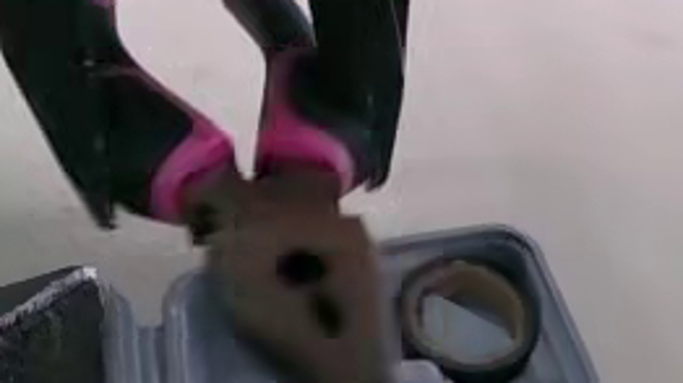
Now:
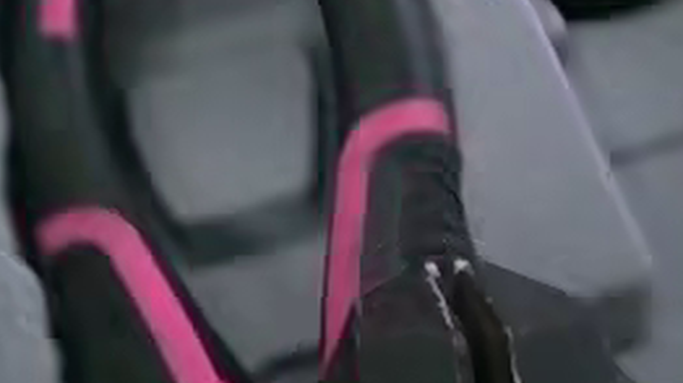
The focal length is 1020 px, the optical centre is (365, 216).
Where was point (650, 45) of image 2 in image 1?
out of view
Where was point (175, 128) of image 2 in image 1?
out of view
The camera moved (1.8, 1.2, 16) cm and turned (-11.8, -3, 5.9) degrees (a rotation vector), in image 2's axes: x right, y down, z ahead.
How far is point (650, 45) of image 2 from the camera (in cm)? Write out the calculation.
Same point in image 1: out of view, so can't triangulate
Depth by eye ≈ 13.5 cm
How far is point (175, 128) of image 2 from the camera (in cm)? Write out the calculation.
Same point in image 1: out of view, so can't triangulate
Depth by eye ≈ 13.5 cm
